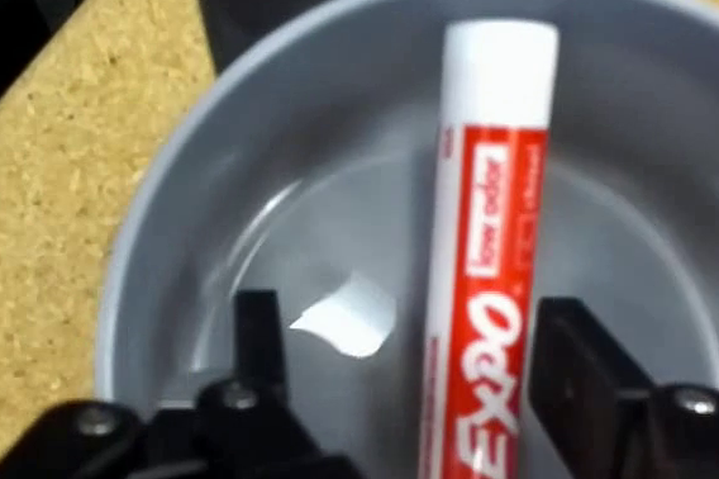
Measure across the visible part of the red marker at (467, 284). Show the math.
Real size ≈ 1.9 cm
Endpoints: (429, 281), (530, 290)
Apparent size = √((530 − 429)² + (290 − 281)²) = 101 px
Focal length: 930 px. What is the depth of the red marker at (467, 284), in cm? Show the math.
Distance = focal length × real size / apparent size = 930 × 1.9 / 101 = 17.5 cm
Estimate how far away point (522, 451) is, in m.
0.190
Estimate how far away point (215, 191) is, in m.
0.185
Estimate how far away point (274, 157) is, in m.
0.190
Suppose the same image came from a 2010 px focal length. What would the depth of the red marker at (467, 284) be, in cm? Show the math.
Distance = focal length × real size / apparent size = 2010 × 1.9 / 101 = 37.8 cm
